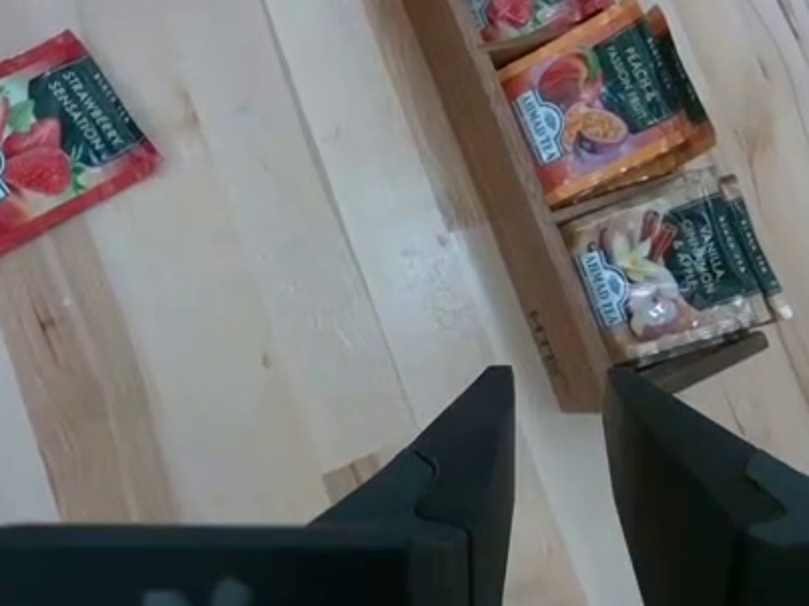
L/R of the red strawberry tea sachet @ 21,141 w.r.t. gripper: left
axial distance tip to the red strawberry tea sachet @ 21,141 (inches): 6.1
